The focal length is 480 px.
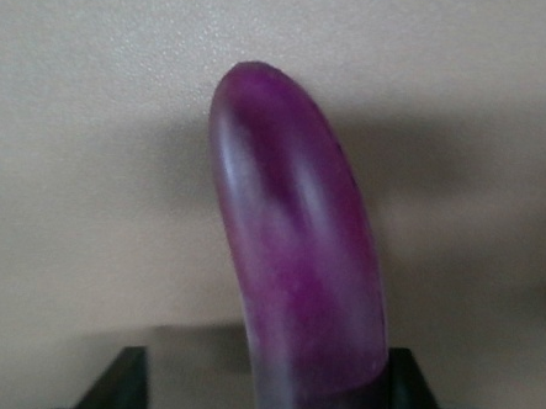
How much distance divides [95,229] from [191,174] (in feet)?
0.128

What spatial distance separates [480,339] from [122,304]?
125mm

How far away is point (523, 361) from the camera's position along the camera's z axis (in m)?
0.165

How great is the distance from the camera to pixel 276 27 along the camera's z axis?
0.144 meters

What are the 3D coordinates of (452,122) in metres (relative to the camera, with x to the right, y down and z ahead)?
(0.057, -0.026, 0.147)

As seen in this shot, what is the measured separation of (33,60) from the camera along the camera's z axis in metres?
0.153

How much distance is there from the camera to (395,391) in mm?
137

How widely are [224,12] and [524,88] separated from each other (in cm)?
9.6

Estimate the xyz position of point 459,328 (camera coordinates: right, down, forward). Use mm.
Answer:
(65, 43, 164)

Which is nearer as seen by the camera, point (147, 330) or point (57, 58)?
point (57, 58)

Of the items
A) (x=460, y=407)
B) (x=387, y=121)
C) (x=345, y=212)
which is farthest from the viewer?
(x=460, y=407)

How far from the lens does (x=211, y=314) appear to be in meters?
0.169

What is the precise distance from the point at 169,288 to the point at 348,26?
0.105 metres

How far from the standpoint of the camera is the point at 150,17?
0.147 meters

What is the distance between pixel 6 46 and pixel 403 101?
0.416 feet

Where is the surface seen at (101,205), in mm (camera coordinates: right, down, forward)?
(-57, 0, 163)

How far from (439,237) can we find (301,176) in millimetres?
62

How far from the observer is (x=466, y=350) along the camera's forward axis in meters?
0.166

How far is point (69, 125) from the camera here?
157 millimetres

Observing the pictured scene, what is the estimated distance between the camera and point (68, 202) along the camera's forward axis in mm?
164

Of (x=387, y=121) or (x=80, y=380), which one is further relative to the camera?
(x=80, y=380)

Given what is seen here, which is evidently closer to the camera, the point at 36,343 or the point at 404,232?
the point at 404,232

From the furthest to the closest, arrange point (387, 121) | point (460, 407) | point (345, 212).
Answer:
point (460, 407) → point (387, 121) → point (345, 212)
